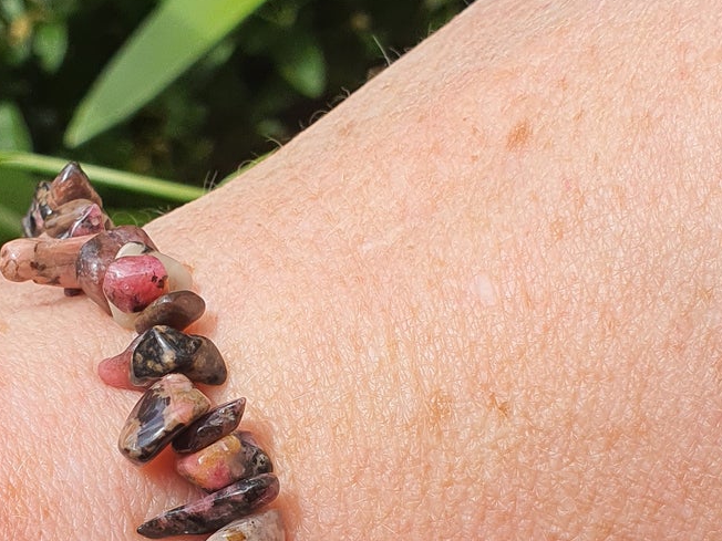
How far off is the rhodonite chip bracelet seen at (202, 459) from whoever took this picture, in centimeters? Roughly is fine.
That's 20 centimeters.
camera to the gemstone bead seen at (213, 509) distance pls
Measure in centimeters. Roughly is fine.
It's 20 centimeters away.
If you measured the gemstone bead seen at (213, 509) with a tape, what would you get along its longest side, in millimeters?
My estimate is 17 millimeters.
